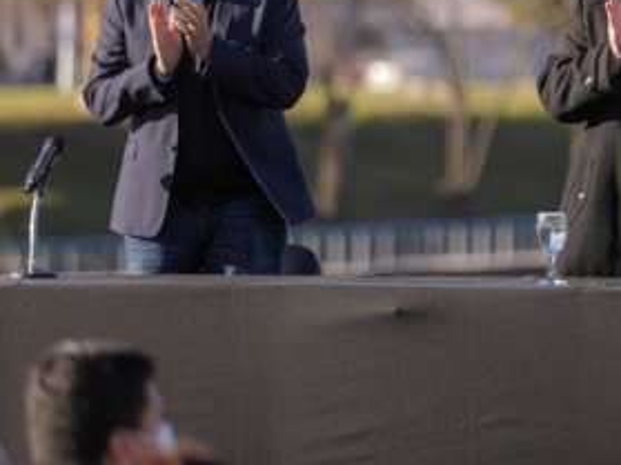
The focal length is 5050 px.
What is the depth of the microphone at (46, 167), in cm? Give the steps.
Edges: (59, 135), (29, 194)
Actual size across the line of sight: about 19.2 cm
Size in pixels = sqrt((59 - 29)^2 + (194 - 135)^2) = 66 px
Depth = focal length * actual size / size in pixels = 5050 * 19.2 / 66 = 1469.1 cm
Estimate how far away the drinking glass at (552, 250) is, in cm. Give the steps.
Edges: (551, 210), (551, 281)
Actual size across the line of sight: about 20.7 cm
Size in pixels = 281 - 210 = 71 px
Depth = focal length * actual size / size in pixels = 5050 * 20.7 / 71 = 1472.3 cm
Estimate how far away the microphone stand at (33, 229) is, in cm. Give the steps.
Edges: (34, 190), (48, 279)
Actual size across the line of sight: about 26.3 cm
Size in pixels = sqrt((48 - 34)^2 + (279 - 190)^2) = 90 px
Depth = focal length * actual size / size in pixels = 5050 * 26.3 / 90 = 1475.7 cm
